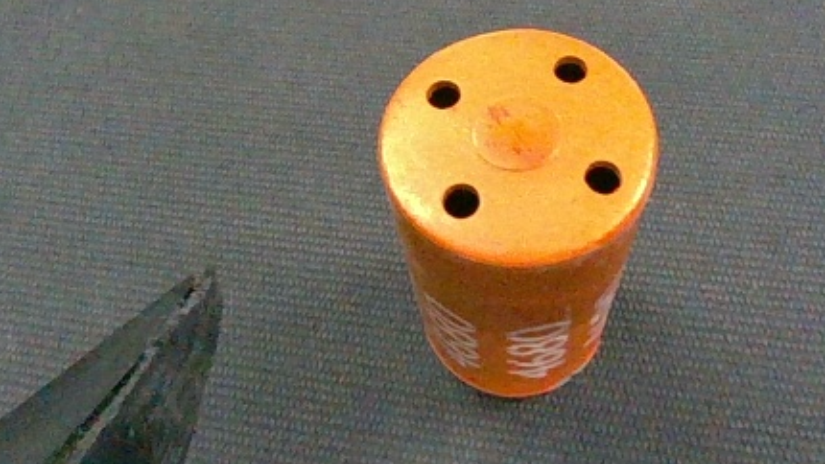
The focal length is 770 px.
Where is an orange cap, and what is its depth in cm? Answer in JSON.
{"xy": [518, 139], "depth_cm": 12.6}
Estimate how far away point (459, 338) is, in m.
0.149
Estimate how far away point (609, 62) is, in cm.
13.3
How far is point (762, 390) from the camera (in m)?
0.179
